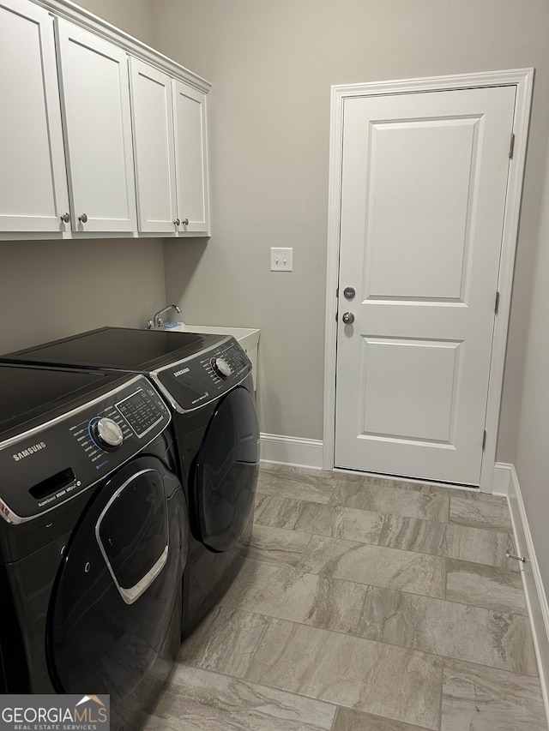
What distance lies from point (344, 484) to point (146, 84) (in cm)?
218

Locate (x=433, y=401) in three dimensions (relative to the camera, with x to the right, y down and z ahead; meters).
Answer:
(0.84, 0.19, 2.89)

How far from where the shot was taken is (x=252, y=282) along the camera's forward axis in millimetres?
3072

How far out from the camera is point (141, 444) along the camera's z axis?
4.56 ft

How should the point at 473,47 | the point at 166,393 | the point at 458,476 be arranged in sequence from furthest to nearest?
the point at 458,476, the point at 473,47, the point at 166,393

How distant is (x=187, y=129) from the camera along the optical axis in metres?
2.74

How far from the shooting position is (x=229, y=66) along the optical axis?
285 centimetres

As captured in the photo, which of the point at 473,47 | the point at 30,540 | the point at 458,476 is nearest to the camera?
the point at 30,540

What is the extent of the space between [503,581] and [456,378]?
1037 mm

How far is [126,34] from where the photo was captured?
2.13 metres

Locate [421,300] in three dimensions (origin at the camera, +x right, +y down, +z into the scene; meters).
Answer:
(0.76, -0.33, 2.81)

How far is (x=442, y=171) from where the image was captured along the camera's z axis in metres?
2.63

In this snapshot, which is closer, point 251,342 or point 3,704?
point 3,704

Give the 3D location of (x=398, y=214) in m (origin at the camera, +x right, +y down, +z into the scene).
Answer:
(0.62, -0.75, 2.73)

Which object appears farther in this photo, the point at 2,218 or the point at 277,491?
the point at 277,491

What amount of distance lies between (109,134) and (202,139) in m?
0.88

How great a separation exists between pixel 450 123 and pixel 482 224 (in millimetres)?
494

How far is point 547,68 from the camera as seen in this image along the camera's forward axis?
94.6 inches

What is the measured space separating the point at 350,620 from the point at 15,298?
1.72m

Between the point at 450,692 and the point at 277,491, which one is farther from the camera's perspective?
the point at 277,491

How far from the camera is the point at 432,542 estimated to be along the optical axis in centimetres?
243

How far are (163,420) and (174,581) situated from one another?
471mm

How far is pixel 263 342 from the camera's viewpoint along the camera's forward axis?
123 inches
